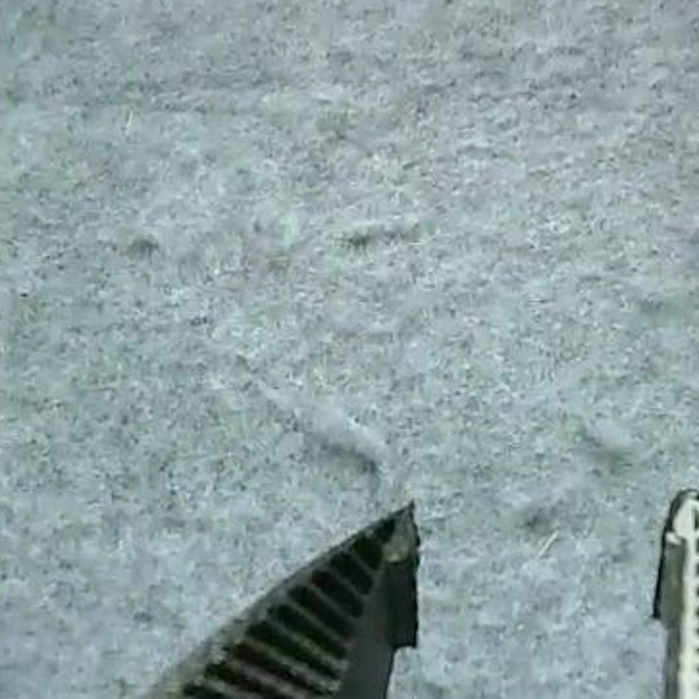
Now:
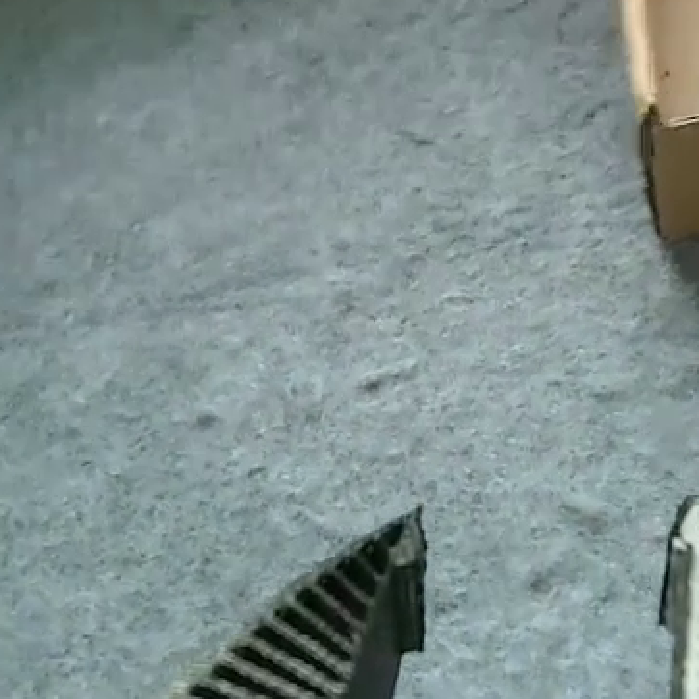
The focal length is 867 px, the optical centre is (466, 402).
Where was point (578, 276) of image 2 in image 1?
[635, 149]
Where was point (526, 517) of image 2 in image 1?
[531, 437]
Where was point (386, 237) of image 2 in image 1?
[397, 55]
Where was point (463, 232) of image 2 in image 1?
[496, 67]
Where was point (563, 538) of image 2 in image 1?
[574, 473]
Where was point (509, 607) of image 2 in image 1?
[495, 544]
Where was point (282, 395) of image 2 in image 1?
[242, 231]
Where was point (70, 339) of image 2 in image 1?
out of view
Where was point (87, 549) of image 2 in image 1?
out of view
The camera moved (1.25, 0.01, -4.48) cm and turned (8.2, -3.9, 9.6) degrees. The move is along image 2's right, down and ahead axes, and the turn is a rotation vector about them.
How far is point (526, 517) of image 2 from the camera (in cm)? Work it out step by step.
Match in image 1: (531, 437)
Lens distortion: small
Without the rotation = (531, 437) rotated by (-8.2, 3.9, -9.6) degrees = (608, 546)
Disparity in x = 608 − 526 = 82 px
Pixels from centre = 608 − 466 = 142 px
Depth = (focal length × move right − pixels from centre × move ahead) ÷ disparity = (867 × 1.25 − 142 × (-4.48)) ÷ 82 = (1083.75 − (-636.16)) ÷ 82 = 1719.91 ÷ 82 = 21.0 cm
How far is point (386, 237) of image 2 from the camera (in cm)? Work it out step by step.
Match in image 1: (397, 55)
Lens distortion: small
Without the rotation = (397, 55) rotated by (-8.2, 3.9, -9.6) degrees = (414, 203)
Disparity in y = 203 − 237 = -34 px
Pixels from centre = 203 − 402 = -199 px
Depth = (focal length × move down − pixels from centre × move ahead) ÷ disparity = (867 × 0.01 − (-199) × (-4.48)) ÷ (-34) = (8.67 − 891.52) ÷ (-34) = -882.85 ÷ (-34) = 26.0 cm
